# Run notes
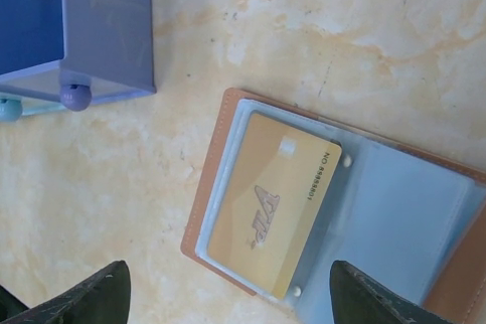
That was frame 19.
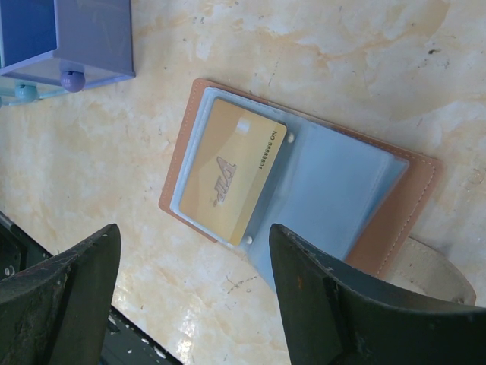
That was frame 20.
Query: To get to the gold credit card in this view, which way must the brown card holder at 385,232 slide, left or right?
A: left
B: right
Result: A
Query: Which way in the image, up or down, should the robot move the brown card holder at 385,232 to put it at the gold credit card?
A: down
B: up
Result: B
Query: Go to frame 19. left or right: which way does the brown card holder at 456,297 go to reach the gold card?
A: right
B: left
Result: B
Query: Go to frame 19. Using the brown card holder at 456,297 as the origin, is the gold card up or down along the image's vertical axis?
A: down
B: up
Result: B
